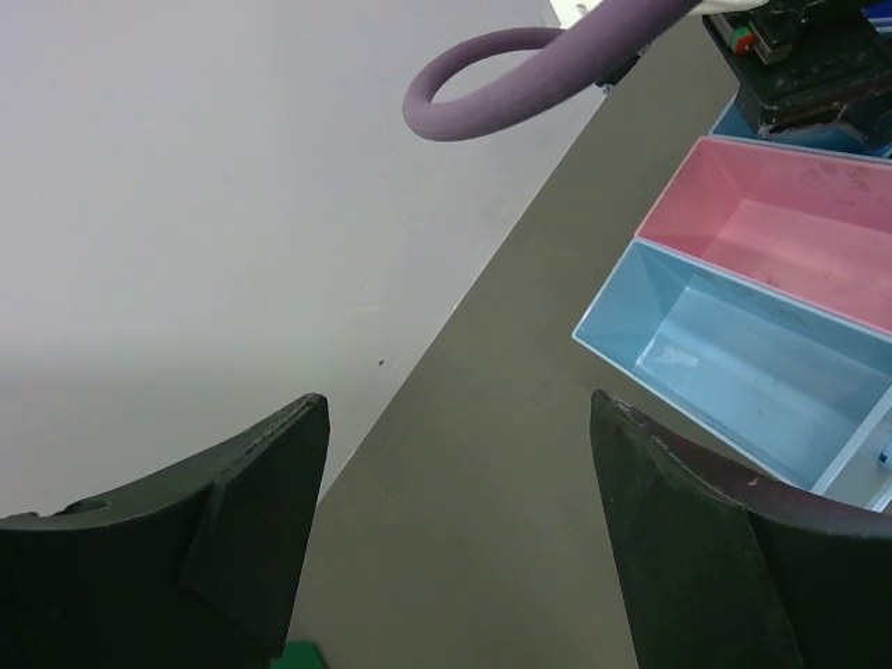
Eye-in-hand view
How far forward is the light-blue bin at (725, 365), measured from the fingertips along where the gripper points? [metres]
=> 0.124 metres
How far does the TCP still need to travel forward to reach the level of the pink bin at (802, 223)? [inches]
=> 7.6 inches
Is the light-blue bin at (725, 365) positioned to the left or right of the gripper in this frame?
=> Right
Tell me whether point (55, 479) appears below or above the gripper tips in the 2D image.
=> Below
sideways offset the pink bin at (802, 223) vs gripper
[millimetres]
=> Right by 217 millimetres
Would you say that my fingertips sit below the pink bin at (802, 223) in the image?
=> Yes
